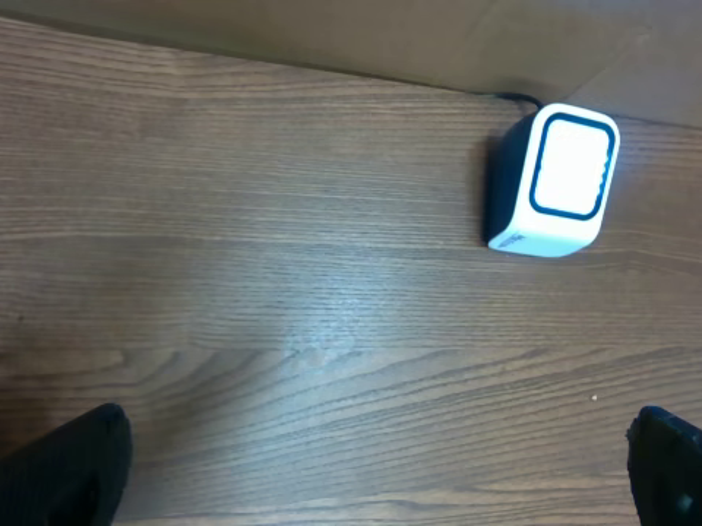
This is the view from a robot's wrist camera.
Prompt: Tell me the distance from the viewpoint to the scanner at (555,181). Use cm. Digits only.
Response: 39.6

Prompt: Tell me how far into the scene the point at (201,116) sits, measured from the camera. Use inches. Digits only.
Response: 16.2

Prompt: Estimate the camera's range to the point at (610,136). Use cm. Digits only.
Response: 39.9

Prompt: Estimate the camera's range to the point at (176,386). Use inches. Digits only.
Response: 14.7

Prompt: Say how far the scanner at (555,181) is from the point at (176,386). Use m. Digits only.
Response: 0.351

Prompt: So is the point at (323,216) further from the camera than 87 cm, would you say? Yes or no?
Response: No

